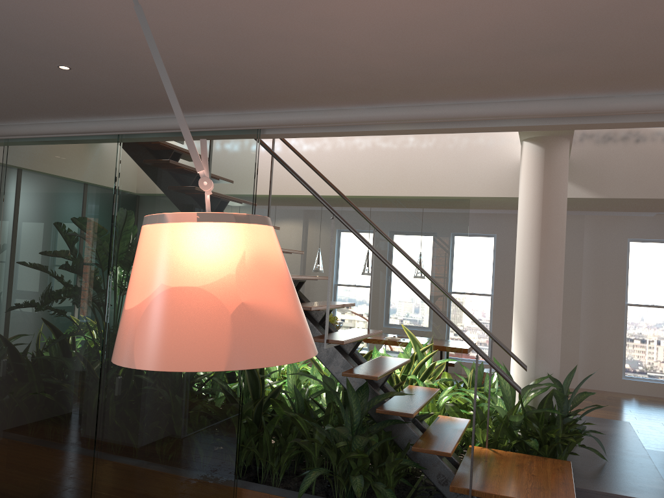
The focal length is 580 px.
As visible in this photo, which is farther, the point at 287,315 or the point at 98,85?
the point at 98,85

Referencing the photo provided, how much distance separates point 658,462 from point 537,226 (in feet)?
7.95

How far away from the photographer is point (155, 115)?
3143mm

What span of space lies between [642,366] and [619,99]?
7.58 m

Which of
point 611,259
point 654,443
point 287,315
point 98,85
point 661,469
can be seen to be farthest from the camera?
point 611,259

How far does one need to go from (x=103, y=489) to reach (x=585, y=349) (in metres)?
7.65

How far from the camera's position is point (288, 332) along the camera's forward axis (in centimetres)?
92

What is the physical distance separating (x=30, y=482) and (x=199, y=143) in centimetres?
228

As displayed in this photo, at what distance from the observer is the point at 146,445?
3.18 m

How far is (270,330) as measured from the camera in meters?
0.89

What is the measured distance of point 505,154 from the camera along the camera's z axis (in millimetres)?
4855

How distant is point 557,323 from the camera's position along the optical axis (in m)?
3.94

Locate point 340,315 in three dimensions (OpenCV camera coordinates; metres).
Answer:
(0.08, 0.63, 5.44)

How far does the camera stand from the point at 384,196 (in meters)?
5.22

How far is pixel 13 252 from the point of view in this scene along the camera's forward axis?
3617 mm

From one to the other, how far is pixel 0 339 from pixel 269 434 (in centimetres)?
184

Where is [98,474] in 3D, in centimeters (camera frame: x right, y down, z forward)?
(-133, 129, 328)

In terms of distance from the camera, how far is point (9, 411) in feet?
11.6

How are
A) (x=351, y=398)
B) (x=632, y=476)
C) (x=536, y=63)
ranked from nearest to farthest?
(x=536, y=63) < (x=351, y=398) < (x=632, y=476)

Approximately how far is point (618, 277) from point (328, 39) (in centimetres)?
816

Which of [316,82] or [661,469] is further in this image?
[661,469]

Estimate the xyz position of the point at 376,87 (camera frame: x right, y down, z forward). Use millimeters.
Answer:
(190, -690, 2462)

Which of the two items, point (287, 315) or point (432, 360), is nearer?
point (287, 315)
